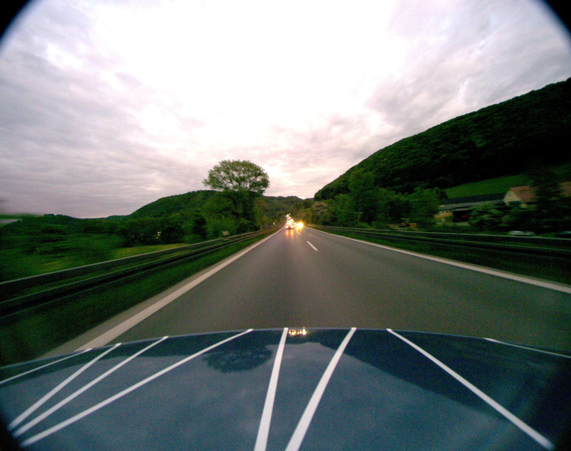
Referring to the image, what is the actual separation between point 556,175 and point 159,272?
70.2 metres

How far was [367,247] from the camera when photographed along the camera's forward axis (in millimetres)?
13006

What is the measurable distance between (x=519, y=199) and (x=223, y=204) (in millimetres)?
77231

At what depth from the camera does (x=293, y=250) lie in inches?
488

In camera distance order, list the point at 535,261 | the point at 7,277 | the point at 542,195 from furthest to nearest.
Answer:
the point at 542,195 → the point at 7,277 → the point at 535,261

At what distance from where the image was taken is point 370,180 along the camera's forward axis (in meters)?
38.2

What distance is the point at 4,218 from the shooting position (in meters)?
8.54

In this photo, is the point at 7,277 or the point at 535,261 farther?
the point at 7,277

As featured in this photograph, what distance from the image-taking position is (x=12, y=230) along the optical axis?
8.66 meters

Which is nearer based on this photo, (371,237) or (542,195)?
(371,237)

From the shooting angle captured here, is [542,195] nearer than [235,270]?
No

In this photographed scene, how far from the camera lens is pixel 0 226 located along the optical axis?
27.2 ft

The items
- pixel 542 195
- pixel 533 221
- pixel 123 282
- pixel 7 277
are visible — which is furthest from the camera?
pixel 533 221

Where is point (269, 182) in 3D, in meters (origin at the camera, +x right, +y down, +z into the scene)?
(-4.03, -10.94, 48.50)

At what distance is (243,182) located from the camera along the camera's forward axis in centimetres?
4232

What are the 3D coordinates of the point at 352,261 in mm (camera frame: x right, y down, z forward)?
(2843, 1435, 8637)

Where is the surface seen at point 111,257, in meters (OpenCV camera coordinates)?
(-8.80, 1.52, 10.09)

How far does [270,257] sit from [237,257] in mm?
1961

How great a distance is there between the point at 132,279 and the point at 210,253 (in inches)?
182

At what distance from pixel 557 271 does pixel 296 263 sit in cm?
723

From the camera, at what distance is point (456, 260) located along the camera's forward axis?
7.38m

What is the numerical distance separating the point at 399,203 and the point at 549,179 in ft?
89.0

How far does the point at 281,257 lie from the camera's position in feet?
32.9
